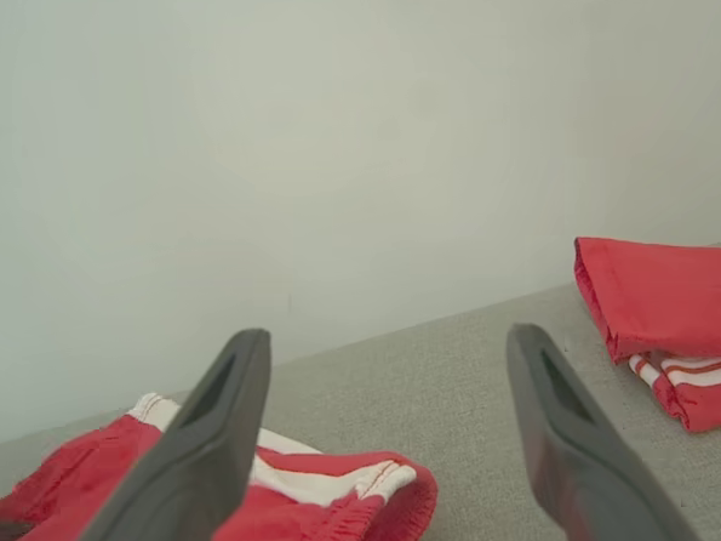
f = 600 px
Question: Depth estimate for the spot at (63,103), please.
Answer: Approximately 63.9 cm

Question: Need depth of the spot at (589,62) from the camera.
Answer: Approximately 59.0 cm

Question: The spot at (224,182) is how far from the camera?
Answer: Approximately 65.2 cm

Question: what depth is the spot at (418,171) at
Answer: Approximately 63.3 cm

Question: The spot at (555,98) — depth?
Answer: Approximately 60.2 cm

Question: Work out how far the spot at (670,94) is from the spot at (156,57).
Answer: Approximately 51.0 cm

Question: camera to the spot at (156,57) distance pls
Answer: Approximately 61.9 cm

